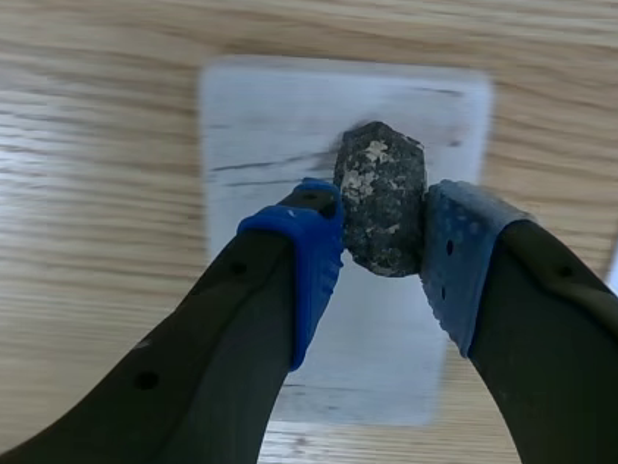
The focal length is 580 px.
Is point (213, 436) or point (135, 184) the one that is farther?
point (135, 184)

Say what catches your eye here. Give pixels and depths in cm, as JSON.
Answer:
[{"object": "white streak plate", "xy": [270, 129], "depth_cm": 12.2}, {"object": "mineral", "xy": [380, 196], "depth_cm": 13.7}]

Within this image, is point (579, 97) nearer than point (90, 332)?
Yes

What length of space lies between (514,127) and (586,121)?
0.016 meters

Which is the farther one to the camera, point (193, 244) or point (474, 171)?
point (193, 244)

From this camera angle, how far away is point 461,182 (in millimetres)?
135

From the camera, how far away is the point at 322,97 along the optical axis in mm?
118

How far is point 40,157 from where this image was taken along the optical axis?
5.71 inches

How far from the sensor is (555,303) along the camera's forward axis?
0.094 meters

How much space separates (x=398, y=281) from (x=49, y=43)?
9.7 centimetres

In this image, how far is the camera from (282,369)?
0.404 ft

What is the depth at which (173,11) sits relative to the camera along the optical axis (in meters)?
0.124

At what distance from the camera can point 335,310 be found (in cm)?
14.5

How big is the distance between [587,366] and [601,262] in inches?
2.80

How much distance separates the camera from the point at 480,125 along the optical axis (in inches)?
4.68

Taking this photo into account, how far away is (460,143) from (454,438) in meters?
0.107

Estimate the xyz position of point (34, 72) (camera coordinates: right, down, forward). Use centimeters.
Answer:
(-6.3, -3.7, 13.4)

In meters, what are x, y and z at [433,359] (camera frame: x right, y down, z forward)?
(0.033, 0.033, 0.151)
